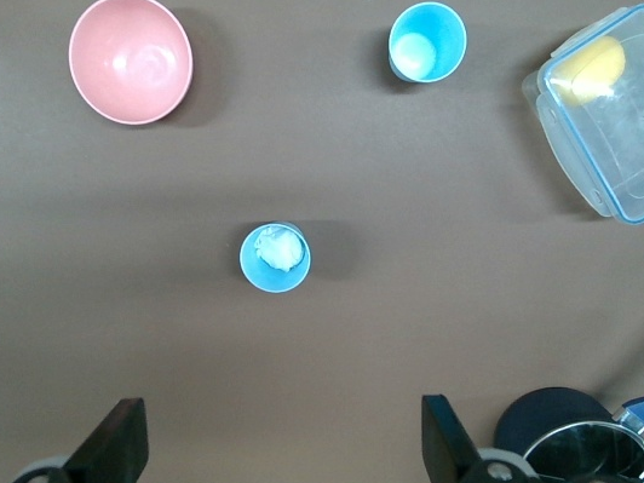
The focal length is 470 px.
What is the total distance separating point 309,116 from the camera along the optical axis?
55.6cm

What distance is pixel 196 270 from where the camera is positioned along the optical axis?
1.955ft

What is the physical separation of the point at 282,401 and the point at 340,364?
3.69 inches

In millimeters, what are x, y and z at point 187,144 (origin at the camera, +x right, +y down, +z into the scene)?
(-164, -118, 564)

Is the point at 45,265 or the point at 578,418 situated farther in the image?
the point at 45,265

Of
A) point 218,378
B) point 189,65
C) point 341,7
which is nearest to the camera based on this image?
point 189,65

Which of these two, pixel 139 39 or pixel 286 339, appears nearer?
pixel 139 39

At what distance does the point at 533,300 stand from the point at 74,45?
615 mm

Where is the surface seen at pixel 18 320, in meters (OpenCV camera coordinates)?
(-0.402, 0.104, 0.612)

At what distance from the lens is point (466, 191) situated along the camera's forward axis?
1.874ft

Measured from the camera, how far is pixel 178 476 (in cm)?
65.6

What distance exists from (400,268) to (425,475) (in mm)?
299

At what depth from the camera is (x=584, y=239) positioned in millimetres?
581

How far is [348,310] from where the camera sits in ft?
1.981

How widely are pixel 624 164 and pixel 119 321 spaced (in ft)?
2.081

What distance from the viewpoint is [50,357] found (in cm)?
62.2

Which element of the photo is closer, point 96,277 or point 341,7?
point 341,7

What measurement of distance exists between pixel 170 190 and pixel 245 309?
17.7 cm

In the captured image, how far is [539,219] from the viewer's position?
1.893 feet

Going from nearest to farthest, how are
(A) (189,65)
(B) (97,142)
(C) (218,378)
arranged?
(A) (189,65)
(B) (97,142)
(C) (218,378)

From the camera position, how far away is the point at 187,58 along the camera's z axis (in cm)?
50.2

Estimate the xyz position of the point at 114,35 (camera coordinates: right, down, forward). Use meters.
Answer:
(-0.232, -0.230, 0.511)

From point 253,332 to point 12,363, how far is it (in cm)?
33.2
